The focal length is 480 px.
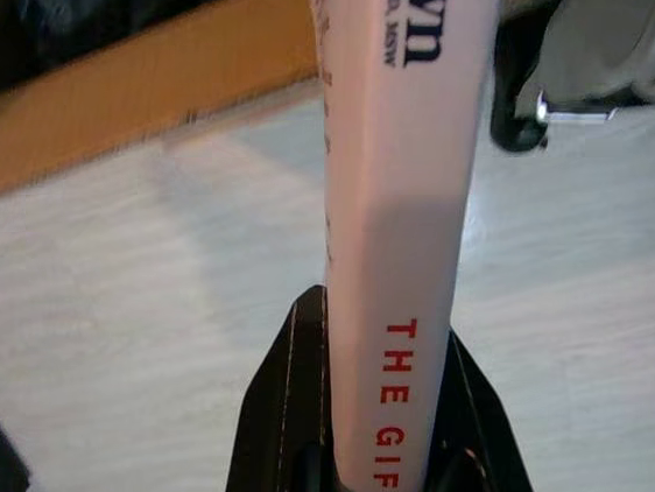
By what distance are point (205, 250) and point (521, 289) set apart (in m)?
0.42

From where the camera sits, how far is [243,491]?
0.06 m

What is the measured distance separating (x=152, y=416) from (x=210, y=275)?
27.9cm

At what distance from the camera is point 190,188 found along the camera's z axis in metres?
0.60

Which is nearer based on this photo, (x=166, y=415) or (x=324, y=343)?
(x=324, y=343)

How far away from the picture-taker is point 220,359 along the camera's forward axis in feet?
2.27

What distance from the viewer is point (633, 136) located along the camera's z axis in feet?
1.78

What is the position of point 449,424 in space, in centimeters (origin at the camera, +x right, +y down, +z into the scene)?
(1.8, 2.6, 6.9)

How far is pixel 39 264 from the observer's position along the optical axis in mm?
670

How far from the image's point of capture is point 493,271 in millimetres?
613

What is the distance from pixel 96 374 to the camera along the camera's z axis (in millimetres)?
732

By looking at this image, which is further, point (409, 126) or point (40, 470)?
point (40, 470)

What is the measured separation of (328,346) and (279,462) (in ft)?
0.07

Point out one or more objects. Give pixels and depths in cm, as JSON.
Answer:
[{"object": "pink book", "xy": [400, 204], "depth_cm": 5.5}]

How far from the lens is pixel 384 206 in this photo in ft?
0.18

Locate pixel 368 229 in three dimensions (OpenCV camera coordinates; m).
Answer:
(0.005, -0.002, 0.056)

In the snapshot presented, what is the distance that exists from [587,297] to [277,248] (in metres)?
0.41

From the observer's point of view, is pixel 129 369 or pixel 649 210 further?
pixel 129 369
